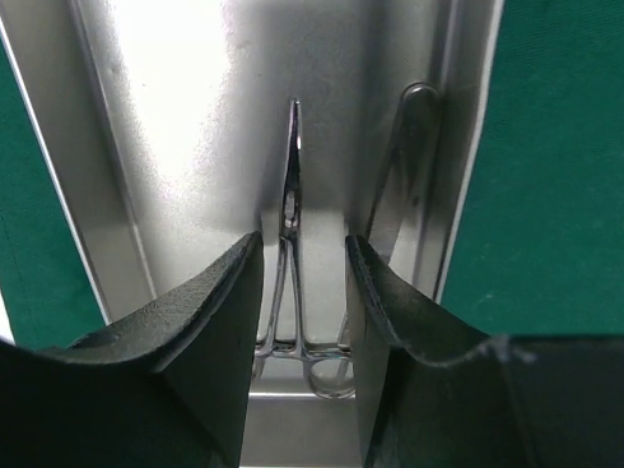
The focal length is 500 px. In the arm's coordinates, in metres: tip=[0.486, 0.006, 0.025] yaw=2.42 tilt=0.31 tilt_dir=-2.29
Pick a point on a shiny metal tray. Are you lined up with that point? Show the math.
Shiny metal tray: pixel (167, 7)
Spot straight below the gripper: (305, 233)
Offset right in the picture ≈ -0.030 m
Offset up in the picture ≈ 0.068 m
Picture right, in the arm's axes = (cos(yaw), sin(yaw)) = (cos(2.42), sin(2.42)) = (-0.751, 0.661)
Picture up, in the arm's axes = (-sin(yaw), cos(yaw)) = (-0.661, -0.751)
Move = offset right × picture right + offset up × picture up = -0.030 × (-0.751, 0.661) + 0.068 × (-0.661, -0.751) = (-0.022, -0.071) m
Target = tip + move = (0.486, 0.006) + (-0.022, -0.071) = (0.464, -0.065) m
Length of the move = √((-0.022)² + (-0.071)²) = 0.074 m
Lined up (within 0.02 m)? 0.074 ≥ 0.02, so no
